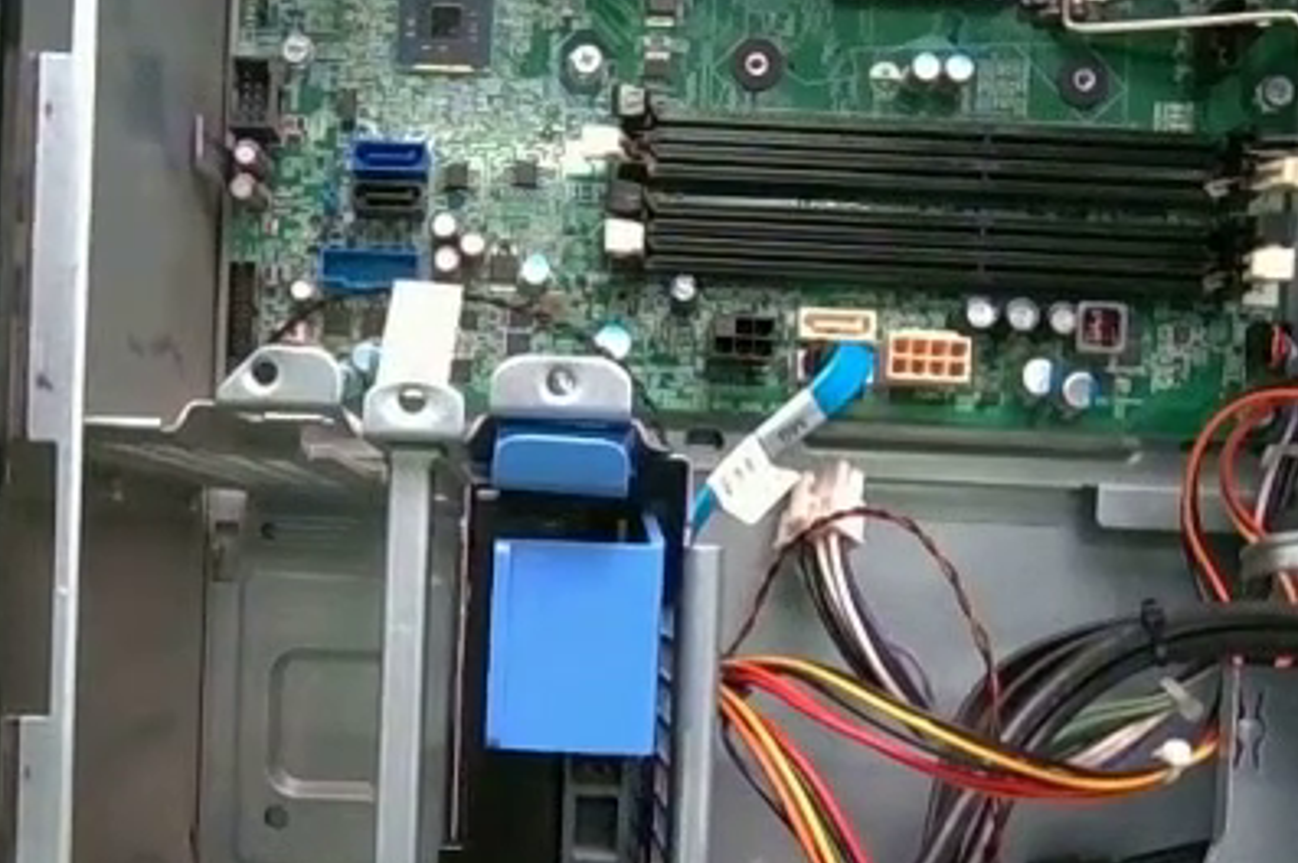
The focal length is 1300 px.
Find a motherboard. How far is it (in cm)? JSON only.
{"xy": [727, 89], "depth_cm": 29.5}
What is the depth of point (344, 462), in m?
0.219
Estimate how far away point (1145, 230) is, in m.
0.290
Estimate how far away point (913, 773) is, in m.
0.310
